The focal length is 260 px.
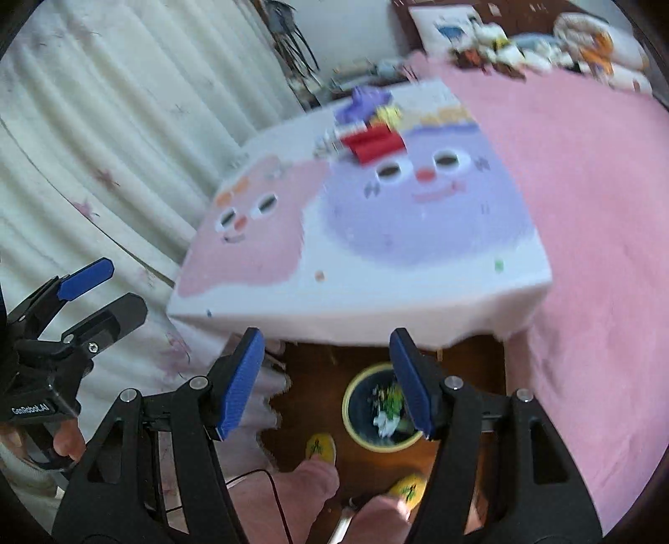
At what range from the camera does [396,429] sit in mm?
595

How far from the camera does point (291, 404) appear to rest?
865 millimetres

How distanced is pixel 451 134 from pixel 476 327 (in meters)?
0.346

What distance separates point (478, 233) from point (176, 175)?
0.719m

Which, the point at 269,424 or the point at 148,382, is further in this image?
the point at 269,424

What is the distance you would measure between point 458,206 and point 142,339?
2.139 feet

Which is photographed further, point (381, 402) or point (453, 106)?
point (381, 402)

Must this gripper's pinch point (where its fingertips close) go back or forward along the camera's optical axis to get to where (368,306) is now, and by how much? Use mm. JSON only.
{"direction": "forward", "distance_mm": 165}

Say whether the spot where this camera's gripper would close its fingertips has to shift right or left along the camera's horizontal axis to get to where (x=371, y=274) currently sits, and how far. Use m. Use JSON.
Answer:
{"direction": "right", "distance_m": 0.050}

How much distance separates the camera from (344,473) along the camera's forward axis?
2.129 feet

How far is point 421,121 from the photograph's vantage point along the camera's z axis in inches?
18.08

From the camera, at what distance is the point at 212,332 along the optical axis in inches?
18.70

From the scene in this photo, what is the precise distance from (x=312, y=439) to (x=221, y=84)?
1.347 metres

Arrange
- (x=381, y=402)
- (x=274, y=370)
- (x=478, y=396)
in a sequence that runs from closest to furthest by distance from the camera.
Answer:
(x=478, y=396) < (x=381, y=402) < (x=274, y=370)

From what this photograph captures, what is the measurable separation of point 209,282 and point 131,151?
1.353 feet

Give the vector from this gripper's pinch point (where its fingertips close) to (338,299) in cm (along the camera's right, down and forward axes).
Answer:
(0.9, 0.9, 18.6)

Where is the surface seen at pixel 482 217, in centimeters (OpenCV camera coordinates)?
(19.7, -5.8, 28.7)

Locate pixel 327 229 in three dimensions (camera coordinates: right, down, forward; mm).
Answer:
(-5, -49, 389)

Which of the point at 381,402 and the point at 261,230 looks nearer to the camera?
the point at 261,230

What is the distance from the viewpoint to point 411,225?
12.96 inches

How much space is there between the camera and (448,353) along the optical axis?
0.744 metres

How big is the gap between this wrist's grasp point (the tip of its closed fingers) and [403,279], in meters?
0.184

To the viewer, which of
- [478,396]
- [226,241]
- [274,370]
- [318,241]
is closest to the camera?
[478,396]

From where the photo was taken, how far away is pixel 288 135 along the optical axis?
67.4 cm

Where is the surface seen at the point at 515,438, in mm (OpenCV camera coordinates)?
(56, 53, 48)

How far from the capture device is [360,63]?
1257 mm

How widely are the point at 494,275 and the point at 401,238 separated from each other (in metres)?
0.130
